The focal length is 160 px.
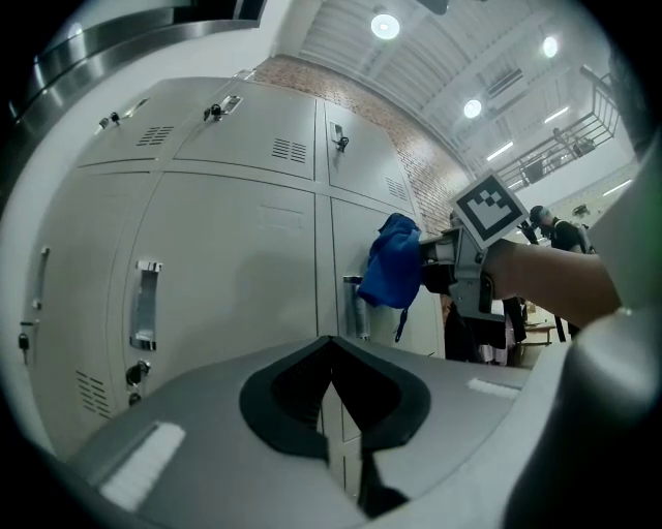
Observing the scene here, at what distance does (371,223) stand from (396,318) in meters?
0.191

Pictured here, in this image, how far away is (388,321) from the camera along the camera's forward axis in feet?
0.837

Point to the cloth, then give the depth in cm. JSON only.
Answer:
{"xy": [394, 267], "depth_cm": 19.5}

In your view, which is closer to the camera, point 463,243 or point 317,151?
point 463,243

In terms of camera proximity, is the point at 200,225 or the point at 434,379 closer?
the point at 434,379

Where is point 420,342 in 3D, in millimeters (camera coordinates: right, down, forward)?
(182, 164, 275)

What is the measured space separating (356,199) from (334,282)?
18.2 centimetres

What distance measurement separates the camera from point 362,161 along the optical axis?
366 mm

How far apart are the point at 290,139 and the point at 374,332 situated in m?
0.416

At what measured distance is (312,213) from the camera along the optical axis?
251mm

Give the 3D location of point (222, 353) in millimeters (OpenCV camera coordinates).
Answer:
(-127, 106, 145)

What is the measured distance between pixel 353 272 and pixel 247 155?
28.0 cm

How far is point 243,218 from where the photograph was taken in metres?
0.200

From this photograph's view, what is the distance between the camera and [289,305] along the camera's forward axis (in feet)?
0.642

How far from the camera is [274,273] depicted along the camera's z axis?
199 millimetres

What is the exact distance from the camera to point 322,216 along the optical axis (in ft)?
0.845

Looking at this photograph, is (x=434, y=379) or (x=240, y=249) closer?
(x=434, y=379)

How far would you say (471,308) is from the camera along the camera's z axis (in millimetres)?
148
